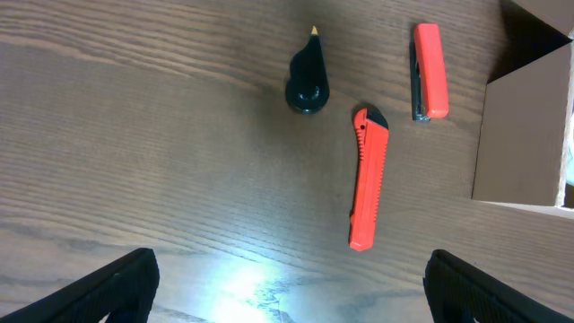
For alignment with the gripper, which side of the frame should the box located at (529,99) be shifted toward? left
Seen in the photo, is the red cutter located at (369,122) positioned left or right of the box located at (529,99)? left
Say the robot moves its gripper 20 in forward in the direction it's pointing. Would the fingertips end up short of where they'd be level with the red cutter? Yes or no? no
